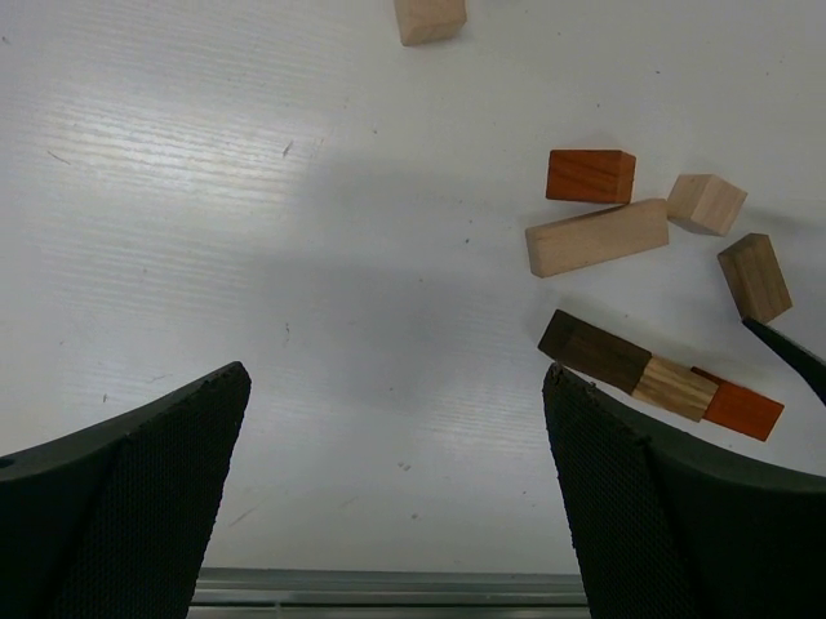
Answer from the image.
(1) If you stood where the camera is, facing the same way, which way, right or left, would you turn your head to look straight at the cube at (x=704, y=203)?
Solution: right
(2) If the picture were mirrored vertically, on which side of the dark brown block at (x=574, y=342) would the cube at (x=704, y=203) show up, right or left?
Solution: right
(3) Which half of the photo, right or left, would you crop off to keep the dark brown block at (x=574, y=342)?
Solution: left
